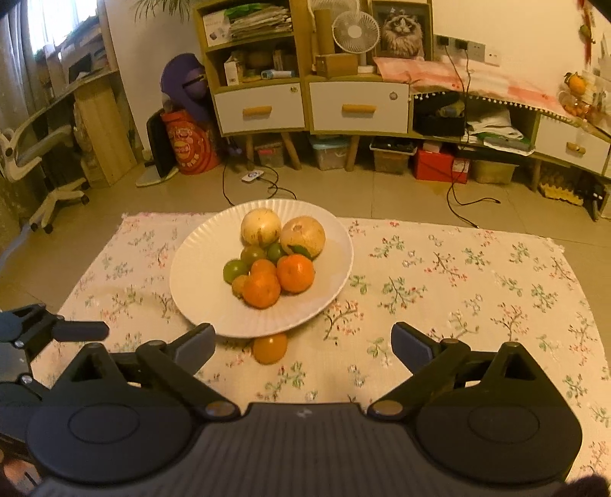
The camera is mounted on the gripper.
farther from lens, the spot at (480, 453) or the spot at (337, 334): the spot at (337, 334)
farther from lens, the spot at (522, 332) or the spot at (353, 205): the spot at (353, 205)
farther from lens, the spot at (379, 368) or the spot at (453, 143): the spot at (453, 143)
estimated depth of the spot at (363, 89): 0.858 m
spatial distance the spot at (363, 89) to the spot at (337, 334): 0.912 m
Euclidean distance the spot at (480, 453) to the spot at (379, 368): 0.216 m
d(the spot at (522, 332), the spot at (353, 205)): 0.796 m
